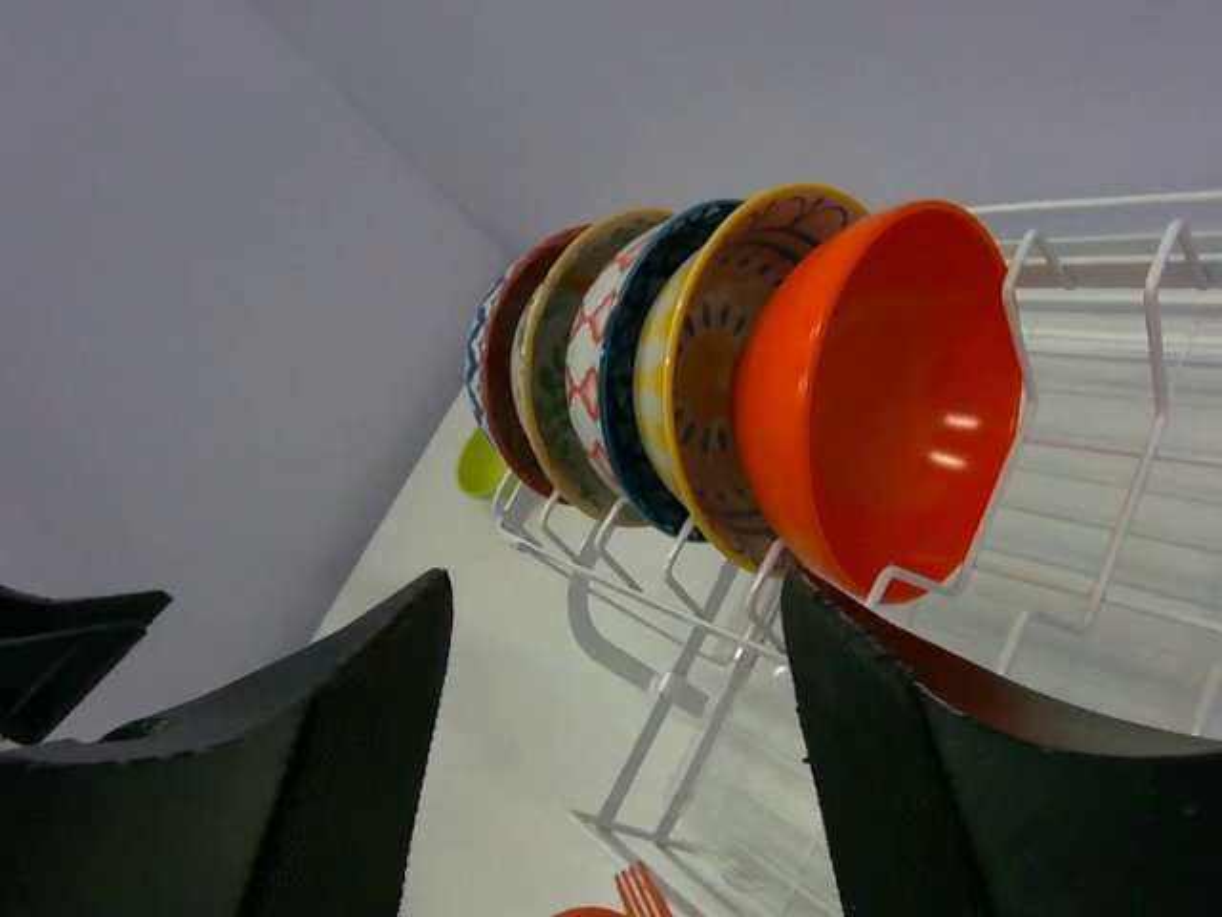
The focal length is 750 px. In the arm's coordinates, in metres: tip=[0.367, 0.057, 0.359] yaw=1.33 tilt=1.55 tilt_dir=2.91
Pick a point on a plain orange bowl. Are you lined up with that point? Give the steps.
Plain orange bowl: pixel (881, 377)
Going straight down, the gripper lands at: (1050, 856)
Gap right in the picture: about 0.042 m, ignoring height (the point only appears left of the landing spot because of the viewpoint)
Gap up in the picture: about 0.094 m
Picture right, in the arm's axes = (cos(yaw), sin(yaw)) = (cos(1.33), sin(1.33)) = (0.238, 0.971)
Picture up, in the arm's axes = (-sin(yaw), cos(yaw)) = (-0.971, 0.238)
Move = gap right * picture right + gap up * picture up = 0.042 * (0.238, 0.971) + 0.094 * (-0.971, 0.238) = (-0.081, 0.063) m
New position = tip + move = (0.367, 0.057) + (-0.081, 0.063) = (0.286, 0.120) m
Length of the move = sqrt((-0.081)^2 + 0.063^2) = 0.103 m
Lined up (within 0.02 m)? 0.103 >= 0.02, so no
